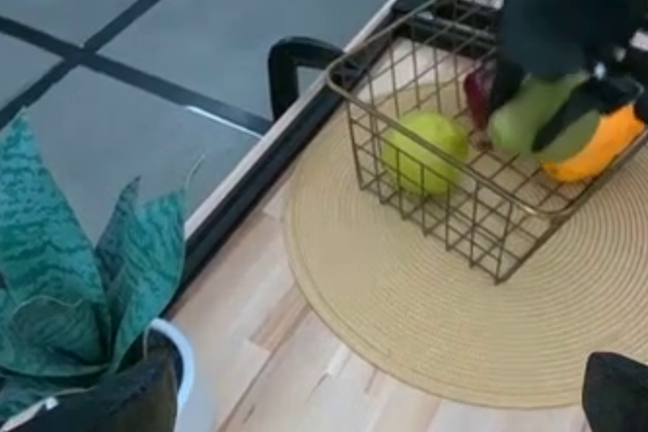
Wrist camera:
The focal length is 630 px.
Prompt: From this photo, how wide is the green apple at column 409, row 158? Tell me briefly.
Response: Somewhere near 7.2cm.

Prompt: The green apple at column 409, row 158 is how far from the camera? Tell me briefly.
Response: Depth: 52.9cm.

